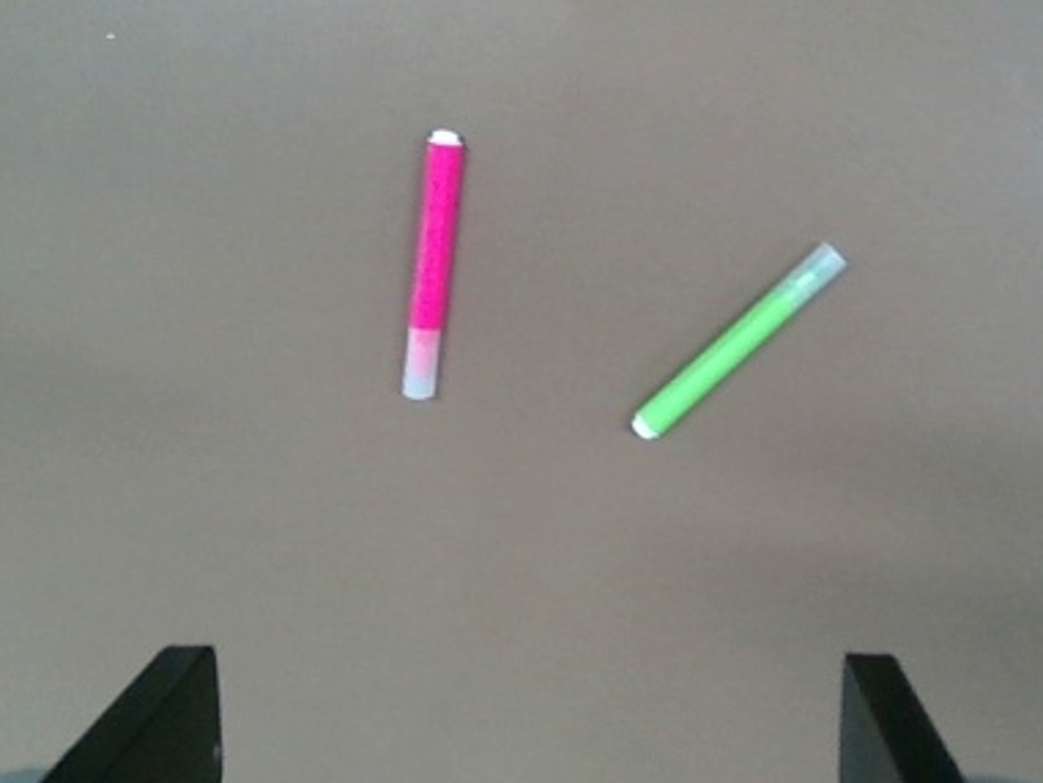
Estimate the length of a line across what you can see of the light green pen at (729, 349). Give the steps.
Physical size ≈ 13.4 cm
Edges: (637, 434), (836, 251)
Apparent size = sqrt((836 - 637)^2 + (434 - 251)^2) = 270 px
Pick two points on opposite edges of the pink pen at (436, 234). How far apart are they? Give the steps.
Physical size ≈ 13.6 cm
Edges: (419, 399), (448, 129)
Apparent size = sqrt((448 - 419)^2 + (399 - 129)^2) = 272 px
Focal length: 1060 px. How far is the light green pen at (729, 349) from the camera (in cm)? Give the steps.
Depth = focal length * physical size / apparent size = 1060 * 13.4 / 270 = 52.6 cm
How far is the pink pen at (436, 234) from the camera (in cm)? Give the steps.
Depth = focal length * physical size / apparent size = 1060 * 13.6 / 272 = 53.0 cm
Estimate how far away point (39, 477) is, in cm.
55.1
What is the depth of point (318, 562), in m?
0.555
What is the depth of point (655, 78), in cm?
51.2
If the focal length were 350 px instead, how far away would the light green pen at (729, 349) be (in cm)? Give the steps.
Depth = focal length * physical size / apparent size = 350 * 13.4 / 270 = 17.4 cm
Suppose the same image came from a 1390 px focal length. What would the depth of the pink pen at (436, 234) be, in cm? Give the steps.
Depth = focal length * physical size / apparent size = 1390 * 13.6 / 272 = 69.5 cm
